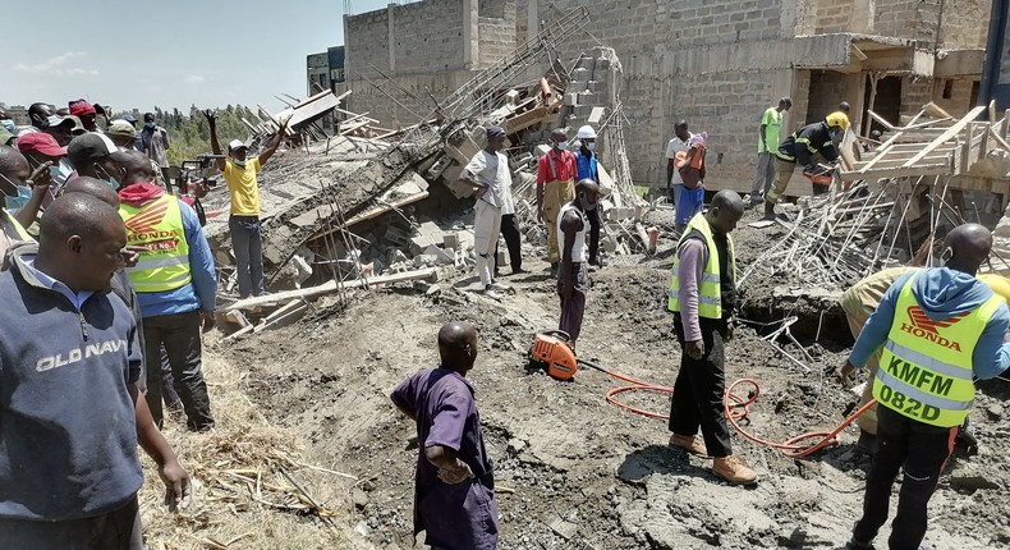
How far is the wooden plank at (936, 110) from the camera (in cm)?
860.9
